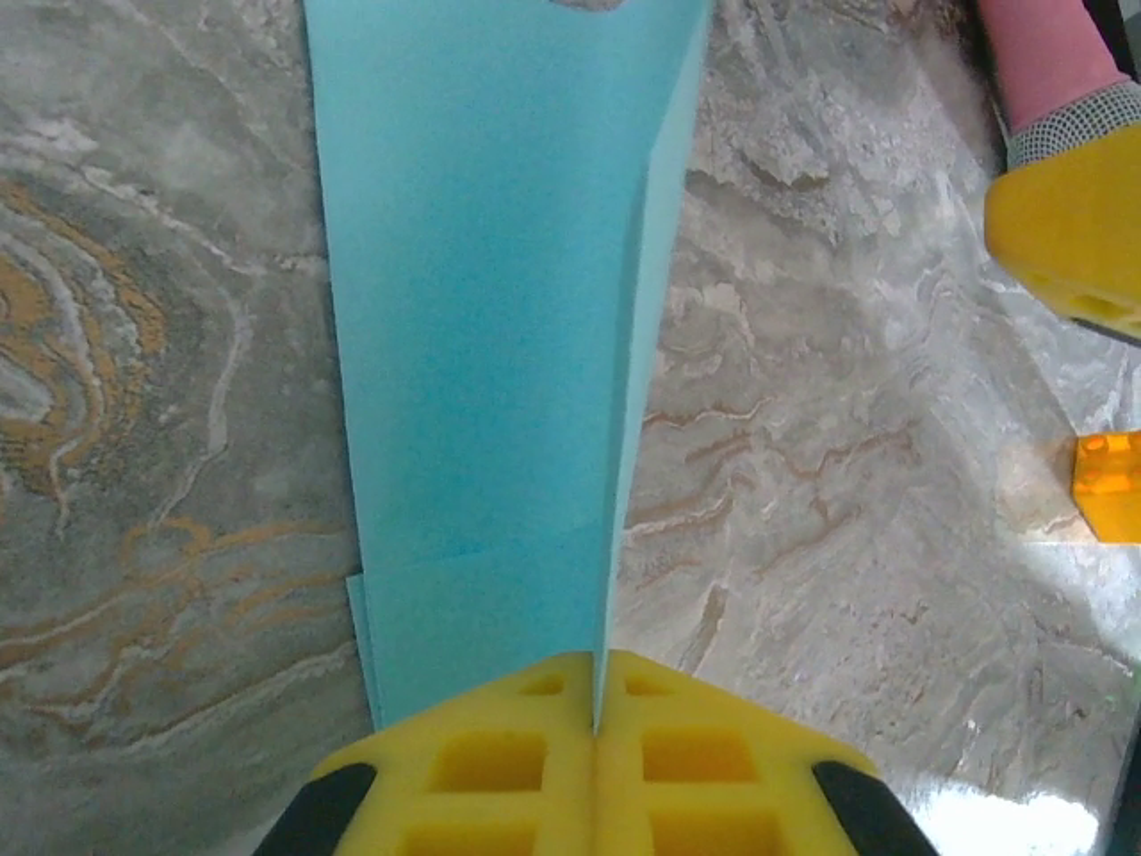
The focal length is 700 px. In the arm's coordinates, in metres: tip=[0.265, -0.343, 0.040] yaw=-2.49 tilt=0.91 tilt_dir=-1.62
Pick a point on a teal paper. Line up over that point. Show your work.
Teal paper: pixel (505, 138)
Where the gripper would land: (497, 673)
Gap right in the picture ≈ -0.003 m
Gap up in the picture ≈ 0.092 m
Picture right, in the arm's axes = (cos(yaw), sin(yaw)) = (cos(-2.49), sin(-2.49)) = (-0.795, -0.606)
Picture up, in the arm's axes = (-sin(yaw), cos(yaw)) = (0.606, -0.795)
Move = gap right × picture right + gap up × picture up = -0.003 × (-0.795, -0.606) + 0.092 × (0.606, -0.795) = (0.058, -0.071) m
Goal = tip + move = (0.265, -0.343) + (0.058, -0.071) = (0.323, -0.414) m
Distance to move = √(0.058² + (-0.071)²) = 0.092 m
Lined up already (within 0.02 m)? 0.092 ≥ 0.02, so no
